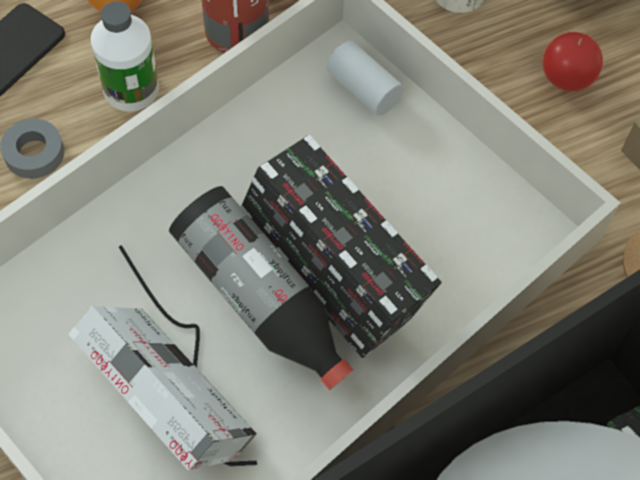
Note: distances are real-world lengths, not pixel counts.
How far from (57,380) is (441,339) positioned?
1.246 ft

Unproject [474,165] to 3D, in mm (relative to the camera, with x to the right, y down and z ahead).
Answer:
(167, -81, 1243)

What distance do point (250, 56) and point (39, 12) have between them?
0.877 feet

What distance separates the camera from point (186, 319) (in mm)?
1151

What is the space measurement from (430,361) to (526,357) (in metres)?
0.165

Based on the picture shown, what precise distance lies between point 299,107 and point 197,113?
11.4 centimetres

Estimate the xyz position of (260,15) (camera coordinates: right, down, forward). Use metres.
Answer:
(-0.065, -0.246, 1.260)

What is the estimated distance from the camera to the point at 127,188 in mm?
1219

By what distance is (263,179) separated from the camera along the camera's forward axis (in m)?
1.058

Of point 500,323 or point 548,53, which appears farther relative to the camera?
point 548,53

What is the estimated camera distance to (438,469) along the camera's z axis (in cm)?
107.1

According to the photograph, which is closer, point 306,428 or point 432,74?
point 306,428

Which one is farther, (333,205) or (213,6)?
(213,6)

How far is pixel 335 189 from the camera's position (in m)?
1.067

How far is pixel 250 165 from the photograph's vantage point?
1.236 metres

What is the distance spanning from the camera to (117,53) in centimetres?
118.3

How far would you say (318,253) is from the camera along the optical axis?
105.5cm
